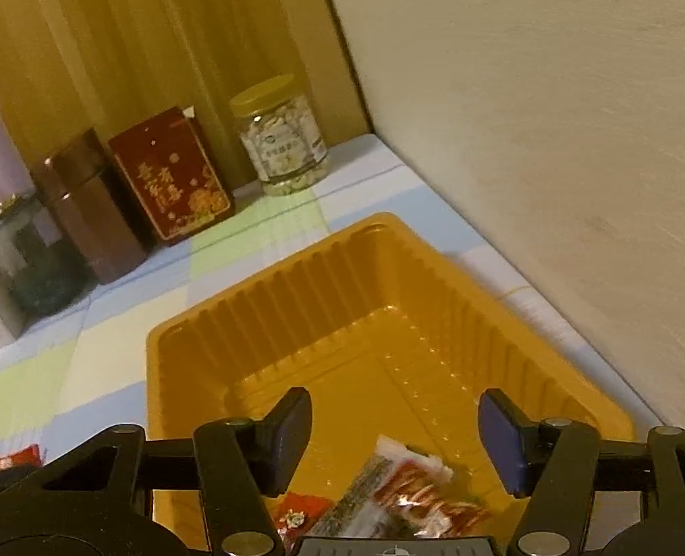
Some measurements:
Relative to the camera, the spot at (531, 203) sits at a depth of 31.4 cm.
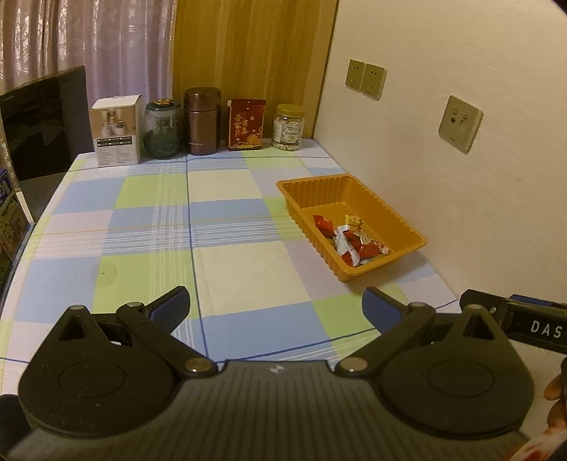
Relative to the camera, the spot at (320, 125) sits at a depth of 89.6 cm.
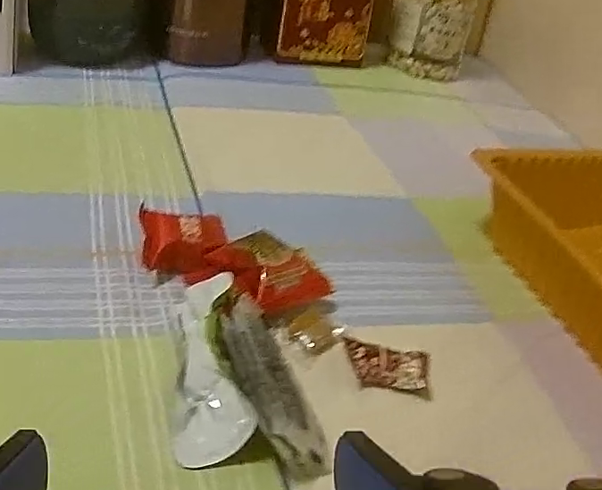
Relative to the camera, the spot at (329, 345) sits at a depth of 38.0 cm.
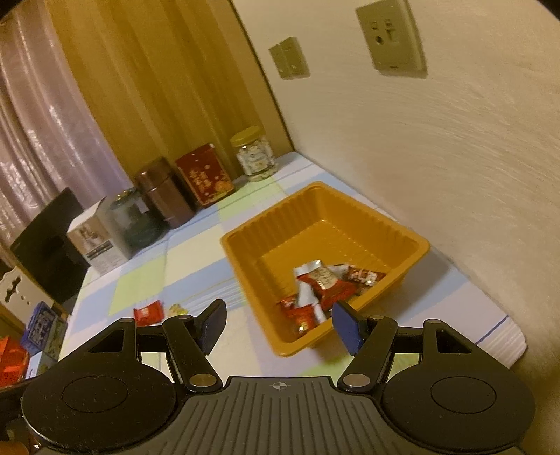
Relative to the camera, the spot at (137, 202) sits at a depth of 67.1 cm.
